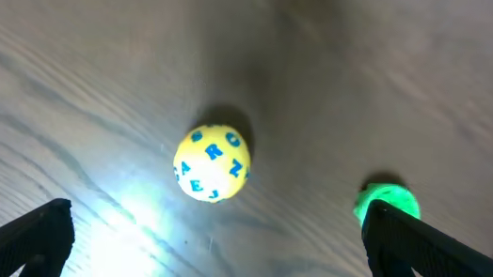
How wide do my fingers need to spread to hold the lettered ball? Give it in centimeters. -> 6.3 cm.
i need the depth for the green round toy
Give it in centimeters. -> 28.4 cm.
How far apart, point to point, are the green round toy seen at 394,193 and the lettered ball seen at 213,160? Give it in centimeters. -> 18.1 cm.
